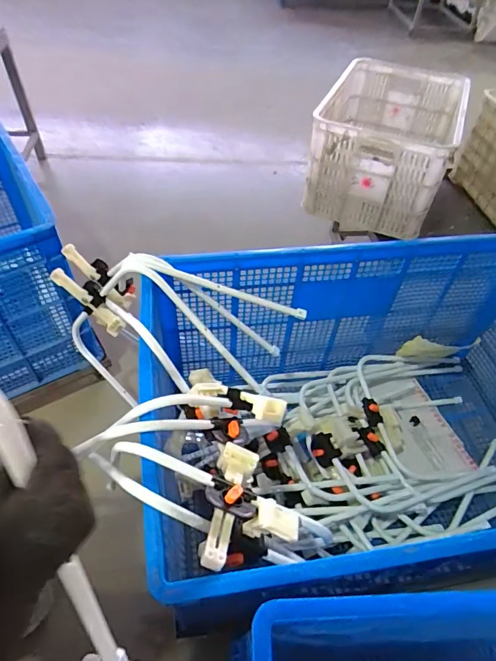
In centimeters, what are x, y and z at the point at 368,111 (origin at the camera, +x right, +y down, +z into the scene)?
(50.4, -91.8, 175.1)

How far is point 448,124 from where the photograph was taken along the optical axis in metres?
1.651

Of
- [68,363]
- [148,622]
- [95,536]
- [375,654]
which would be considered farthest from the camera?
[68,363]

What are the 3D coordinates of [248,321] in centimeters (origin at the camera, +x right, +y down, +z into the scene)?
(0.1, -2.5, 115.8)

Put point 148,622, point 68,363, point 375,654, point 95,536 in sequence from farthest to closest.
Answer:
point 68,363 → point 95,536 → point 148,622 → point 375,654

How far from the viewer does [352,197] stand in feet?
4.735

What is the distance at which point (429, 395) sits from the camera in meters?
1.441

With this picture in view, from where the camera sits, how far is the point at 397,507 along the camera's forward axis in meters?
1.021

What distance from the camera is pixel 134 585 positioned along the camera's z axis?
1159mm

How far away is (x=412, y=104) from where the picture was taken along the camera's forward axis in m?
1.656

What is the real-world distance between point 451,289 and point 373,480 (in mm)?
590

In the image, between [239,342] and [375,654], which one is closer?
[375,654]

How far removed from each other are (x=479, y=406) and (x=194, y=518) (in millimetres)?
1140

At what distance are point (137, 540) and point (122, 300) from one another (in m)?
0.710

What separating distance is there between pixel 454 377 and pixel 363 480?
0.609 m

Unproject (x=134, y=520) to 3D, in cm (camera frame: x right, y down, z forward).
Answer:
(-33.9, 57.2, 125.3)

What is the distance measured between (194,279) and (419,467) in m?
0.945

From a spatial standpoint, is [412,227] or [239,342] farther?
[412,227]

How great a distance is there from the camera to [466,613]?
0.944 meters

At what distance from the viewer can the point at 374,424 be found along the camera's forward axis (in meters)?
1.196

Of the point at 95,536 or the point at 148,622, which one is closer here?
the point at 148,622

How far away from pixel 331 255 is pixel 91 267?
0.594 meters

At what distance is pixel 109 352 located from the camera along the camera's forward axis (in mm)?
1501
